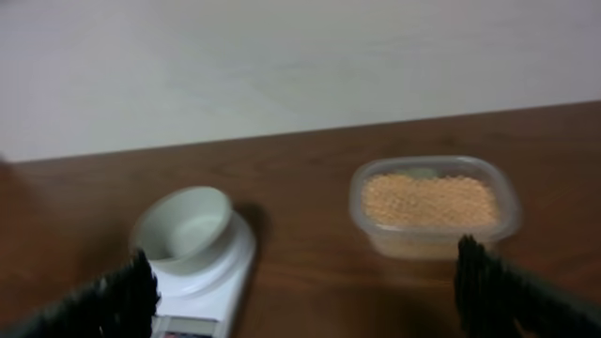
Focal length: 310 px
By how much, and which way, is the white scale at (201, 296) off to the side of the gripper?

112 mm left.

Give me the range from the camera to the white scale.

Approx. 350 mm.

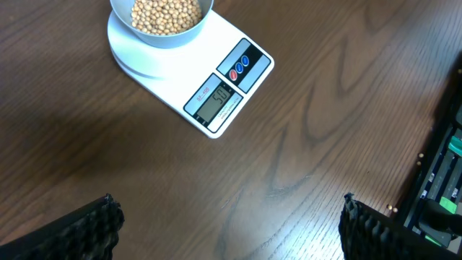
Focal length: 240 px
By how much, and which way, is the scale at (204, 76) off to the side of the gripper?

39 mm left.

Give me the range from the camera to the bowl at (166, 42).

Approx. 281 mm.

